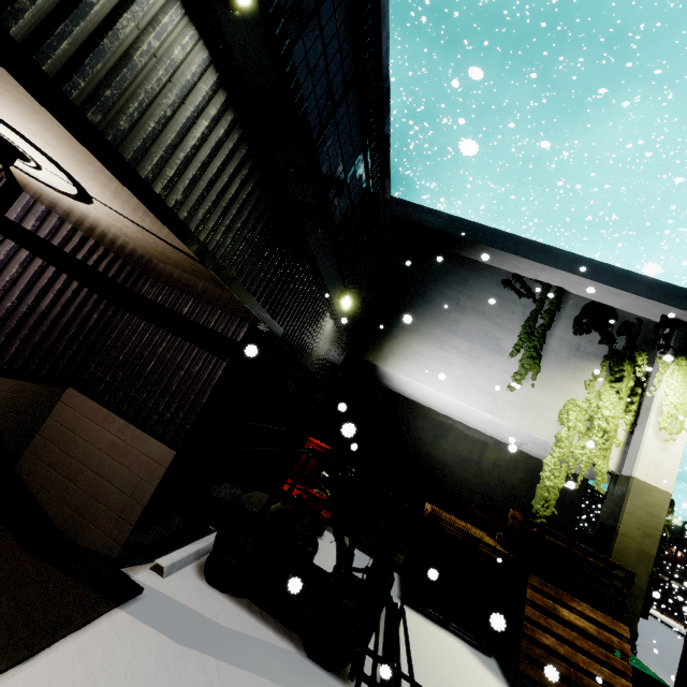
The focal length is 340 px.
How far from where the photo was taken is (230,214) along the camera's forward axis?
140 inches

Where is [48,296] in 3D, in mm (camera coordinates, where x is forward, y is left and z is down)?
(4195, 3599, -570)

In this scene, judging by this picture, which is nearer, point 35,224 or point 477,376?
point 35,224

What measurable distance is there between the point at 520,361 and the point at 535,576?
20.0 ft

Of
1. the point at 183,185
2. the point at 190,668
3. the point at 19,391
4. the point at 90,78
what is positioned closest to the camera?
the point at 90,78

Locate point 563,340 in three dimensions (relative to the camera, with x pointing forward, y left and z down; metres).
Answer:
(11.15, -7.12, -0.09)

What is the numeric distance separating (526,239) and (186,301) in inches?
422

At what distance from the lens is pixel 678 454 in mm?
9383

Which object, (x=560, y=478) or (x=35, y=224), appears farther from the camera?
(x=560, y=478)

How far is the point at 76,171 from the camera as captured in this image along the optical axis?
2107 mm

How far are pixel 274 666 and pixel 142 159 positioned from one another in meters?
5.32

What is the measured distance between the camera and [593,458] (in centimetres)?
1002

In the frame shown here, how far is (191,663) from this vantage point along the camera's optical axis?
348cm

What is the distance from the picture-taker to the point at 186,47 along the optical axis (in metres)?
2.46

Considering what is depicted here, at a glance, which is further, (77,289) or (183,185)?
(77,289)

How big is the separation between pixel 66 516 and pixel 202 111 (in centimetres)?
500

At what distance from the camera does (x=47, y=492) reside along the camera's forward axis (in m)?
4.50

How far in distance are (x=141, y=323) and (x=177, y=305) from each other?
60cm

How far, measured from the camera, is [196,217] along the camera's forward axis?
318 cm

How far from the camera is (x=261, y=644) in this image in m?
4.19

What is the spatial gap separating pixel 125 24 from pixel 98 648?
4.95 m

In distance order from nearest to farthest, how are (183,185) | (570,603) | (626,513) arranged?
1. (183,185)
2. (570,603)
3. (626,513)

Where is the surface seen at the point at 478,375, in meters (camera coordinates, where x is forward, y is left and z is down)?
(11.20, -4.39, 1.03)
